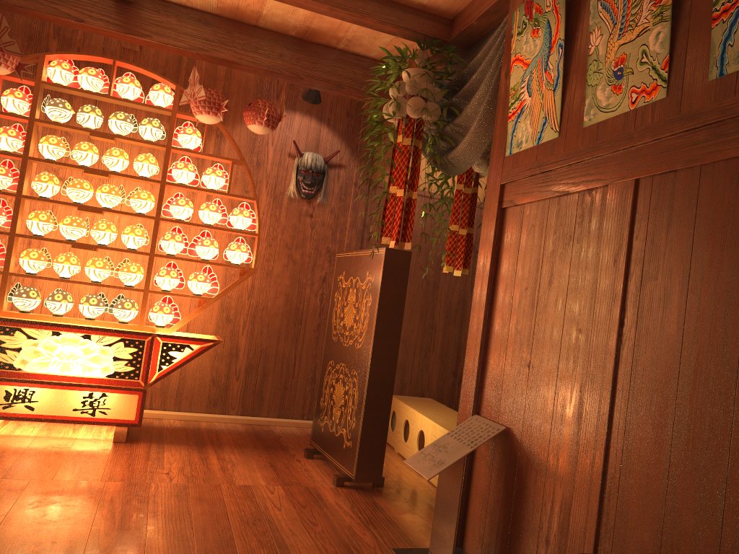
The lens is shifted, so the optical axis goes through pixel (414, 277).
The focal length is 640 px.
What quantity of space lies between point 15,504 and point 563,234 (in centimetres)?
231

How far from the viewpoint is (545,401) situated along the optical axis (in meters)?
2.16

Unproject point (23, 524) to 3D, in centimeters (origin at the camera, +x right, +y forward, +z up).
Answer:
(-140, 228, -89)

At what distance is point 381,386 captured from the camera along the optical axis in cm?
326

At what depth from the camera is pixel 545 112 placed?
236 cm

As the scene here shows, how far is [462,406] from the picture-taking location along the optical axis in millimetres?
2661

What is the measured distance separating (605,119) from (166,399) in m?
3.61

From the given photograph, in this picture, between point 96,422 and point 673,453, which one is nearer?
point 673,453

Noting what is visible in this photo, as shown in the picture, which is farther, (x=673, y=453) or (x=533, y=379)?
(x=533, y=379)

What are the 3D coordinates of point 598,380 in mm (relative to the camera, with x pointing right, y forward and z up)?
(550, 1902, -309)

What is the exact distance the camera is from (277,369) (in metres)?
4.71

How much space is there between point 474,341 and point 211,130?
2871mm

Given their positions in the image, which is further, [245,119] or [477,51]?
[245,119]

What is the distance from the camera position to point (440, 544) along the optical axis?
239cm

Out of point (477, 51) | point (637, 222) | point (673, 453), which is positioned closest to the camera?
point (673, 453)

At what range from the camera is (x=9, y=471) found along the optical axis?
2841 mm

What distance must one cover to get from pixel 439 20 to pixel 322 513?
2556 mm

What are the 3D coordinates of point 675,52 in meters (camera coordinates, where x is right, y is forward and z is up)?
(0.73, 1.78, 0.63)

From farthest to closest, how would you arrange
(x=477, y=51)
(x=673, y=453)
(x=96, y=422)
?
(x=96, y=422) > (x=477, y=51) > (x=673, y=453)

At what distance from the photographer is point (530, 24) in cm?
250

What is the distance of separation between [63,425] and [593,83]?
352cm

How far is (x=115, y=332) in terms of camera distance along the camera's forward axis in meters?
3.63

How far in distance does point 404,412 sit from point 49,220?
2.43 meters
